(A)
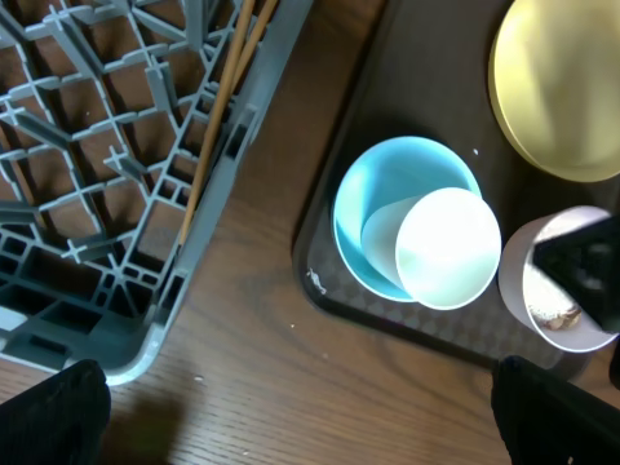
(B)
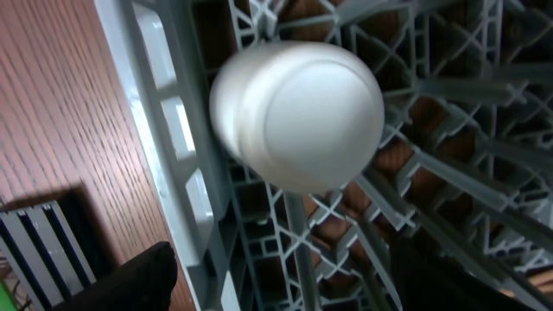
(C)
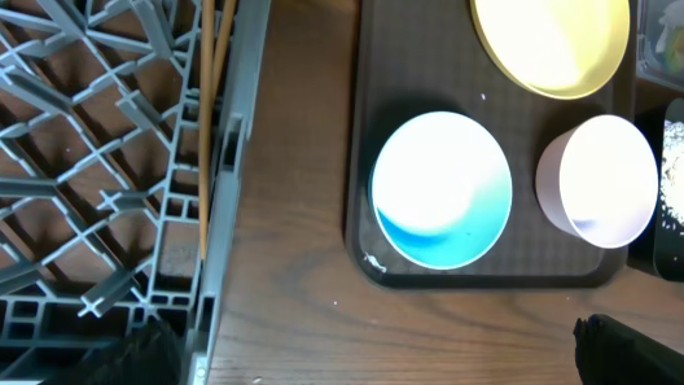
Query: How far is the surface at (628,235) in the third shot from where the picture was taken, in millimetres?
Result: 369
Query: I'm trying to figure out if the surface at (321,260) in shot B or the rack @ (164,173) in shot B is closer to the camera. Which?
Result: rack @ (164,173) in shot B
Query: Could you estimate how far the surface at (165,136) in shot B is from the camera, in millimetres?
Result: 129
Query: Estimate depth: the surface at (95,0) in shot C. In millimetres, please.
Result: 283
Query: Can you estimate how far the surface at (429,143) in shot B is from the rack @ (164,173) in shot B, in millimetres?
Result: 186
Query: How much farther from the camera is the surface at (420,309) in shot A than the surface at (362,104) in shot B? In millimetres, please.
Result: 242
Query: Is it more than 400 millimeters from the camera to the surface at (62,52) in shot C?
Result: no
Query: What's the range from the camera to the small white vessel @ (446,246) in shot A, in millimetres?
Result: 273
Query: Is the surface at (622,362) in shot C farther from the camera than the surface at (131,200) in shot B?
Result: no
